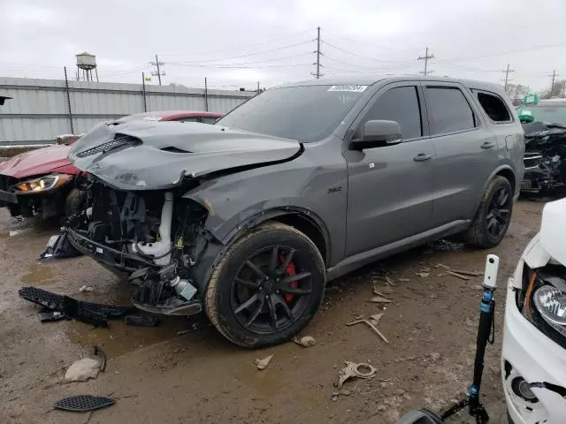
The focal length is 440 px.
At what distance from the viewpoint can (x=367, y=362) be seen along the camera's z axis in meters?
2.75

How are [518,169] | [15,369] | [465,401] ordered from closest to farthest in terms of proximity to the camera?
[465,401] → [15,369] → [518,169]

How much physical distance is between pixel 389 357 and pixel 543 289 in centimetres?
131

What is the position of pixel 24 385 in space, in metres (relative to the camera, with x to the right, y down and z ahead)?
(-1.50, 1.00, 2.53)

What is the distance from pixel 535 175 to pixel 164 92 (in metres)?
14.2

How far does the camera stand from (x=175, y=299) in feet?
8.43

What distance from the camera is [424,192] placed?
375cm

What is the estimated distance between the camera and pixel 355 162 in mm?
3158

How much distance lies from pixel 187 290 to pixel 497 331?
224 cm

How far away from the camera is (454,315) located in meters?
3.38

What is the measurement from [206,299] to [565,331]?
1786 mm

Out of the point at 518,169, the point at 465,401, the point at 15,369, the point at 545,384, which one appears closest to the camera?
the point at 545,384

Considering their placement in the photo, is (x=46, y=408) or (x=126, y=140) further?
(x=126, y=140)

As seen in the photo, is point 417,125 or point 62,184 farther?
point 62,184

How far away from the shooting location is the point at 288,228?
283cm

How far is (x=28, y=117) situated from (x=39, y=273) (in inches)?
514

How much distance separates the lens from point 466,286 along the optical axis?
12.9 feet

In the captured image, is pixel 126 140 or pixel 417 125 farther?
pixel 417 125

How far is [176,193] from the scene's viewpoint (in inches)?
103

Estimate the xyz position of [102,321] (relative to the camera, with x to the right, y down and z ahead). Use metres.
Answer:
(-1.31, 0.80, 3.17)

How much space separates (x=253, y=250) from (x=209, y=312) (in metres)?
0.45

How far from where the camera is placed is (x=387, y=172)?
133 inches

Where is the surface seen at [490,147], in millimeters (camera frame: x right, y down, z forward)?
(2103, -659, 4438)
